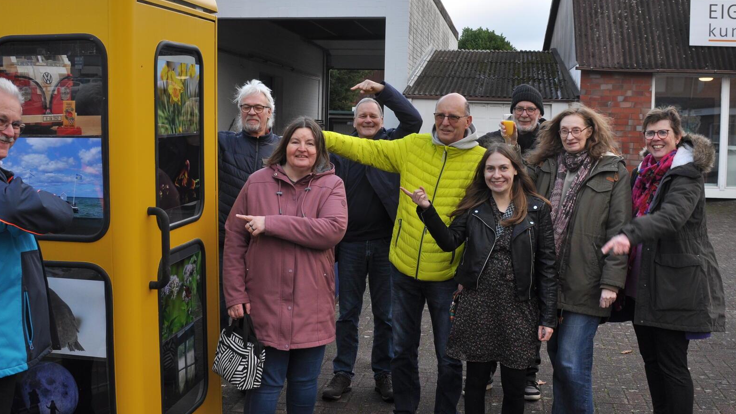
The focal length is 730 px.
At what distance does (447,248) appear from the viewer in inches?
149

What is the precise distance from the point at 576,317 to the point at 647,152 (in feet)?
3.72

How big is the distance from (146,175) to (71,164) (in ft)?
1.07

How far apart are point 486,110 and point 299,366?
13024 millimetres

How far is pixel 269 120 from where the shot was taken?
15.1 ft

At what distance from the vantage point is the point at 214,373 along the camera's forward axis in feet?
12.1

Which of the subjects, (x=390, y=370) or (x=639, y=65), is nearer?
(x=390, y=370)

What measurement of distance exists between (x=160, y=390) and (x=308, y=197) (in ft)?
3.67

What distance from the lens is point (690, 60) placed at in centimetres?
1488

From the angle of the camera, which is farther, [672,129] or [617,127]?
[617,127]

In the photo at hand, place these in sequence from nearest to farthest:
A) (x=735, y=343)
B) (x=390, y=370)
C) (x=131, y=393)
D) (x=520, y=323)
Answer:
(x=131, y=393) → (x=520, y=323) → (x=390, y=370) → (x=735, y=343)

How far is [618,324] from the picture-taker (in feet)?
22.6

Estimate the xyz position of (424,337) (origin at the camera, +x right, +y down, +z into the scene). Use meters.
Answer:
(0.49, 1.14, 6.39)

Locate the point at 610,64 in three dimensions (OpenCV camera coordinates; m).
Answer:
(4.84, -2.84, 14.63)

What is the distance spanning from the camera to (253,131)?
14.7ft

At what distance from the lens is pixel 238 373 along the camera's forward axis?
3368 millimetres

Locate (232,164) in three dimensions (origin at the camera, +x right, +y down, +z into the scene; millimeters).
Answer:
(-841, -263, 4500)

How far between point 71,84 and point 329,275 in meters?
1.49

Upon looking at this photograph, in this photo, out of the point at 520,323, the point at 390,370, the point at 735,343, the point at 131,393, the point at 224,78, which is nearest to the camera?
the point at 131,393

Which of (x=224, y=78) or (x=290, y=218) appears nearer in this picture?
(x=290, y=218)

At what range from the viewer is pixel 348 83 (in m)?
43.5

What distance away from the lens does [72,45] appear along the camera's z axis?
2.91m

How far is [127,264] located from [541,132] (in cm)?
237
